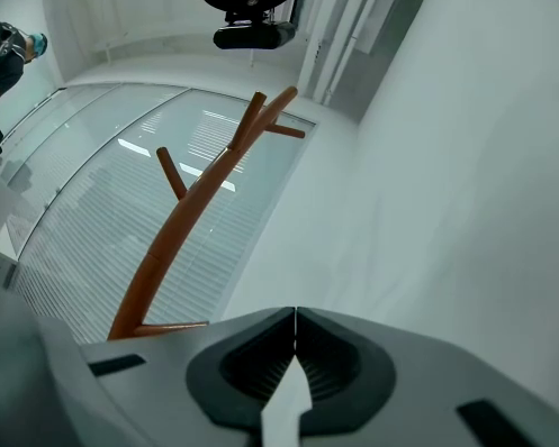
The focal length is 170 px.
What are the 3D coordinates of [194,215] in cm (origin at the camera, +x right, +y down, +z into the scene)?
(-10.3, -1.0, 19.6)

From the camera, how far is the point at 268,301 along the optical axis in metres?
0.428

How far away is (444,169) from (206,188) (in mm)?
330

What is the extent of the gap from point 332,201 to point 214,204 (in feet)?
1.320

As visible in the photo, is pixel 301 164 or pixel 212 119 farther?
pixel 212 119

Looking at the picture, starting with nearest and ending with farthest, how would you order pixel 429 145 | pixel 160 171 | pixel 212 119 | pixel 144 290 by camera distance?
pixel 144 290 < pixel 429 145 < pixel 160 171 < pixel 212 119

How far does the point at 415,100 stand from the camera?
28.5 centimetres

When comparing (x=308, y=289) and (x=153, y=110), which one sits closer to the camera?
(x=308, y=289)

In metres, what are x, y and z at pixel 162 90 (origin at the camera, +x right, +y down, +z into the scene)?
(-0.870, -0.959, 0.931)

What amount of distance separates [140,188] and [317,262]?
2.299ft

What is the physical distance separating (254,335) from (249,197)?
532 millimetres

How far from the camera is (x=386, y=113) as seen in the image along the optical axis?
453 millimetres

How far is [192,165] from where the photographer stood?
62.7 cm

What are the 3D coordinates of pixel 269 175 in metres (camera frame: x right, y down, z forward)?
(-0.039, -0.176, 0.615)

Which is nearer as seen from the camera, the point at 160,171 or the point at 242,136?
the point at 242,136

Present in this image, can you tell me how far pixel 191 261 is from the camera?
0.478 meters

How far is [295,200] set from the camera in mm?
563

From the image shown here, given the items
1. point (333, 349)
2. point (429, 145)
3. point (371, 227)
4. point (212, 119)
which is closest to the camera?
point (333, 349)

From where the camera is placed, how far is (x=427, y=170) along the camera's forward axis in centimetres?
20.8

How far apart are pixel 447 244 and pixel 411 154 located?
216 mm

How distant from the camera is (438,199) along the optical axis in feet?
0.574

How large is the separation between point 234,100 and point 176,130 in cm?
37.8

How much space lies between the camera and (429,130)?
8.72 inches
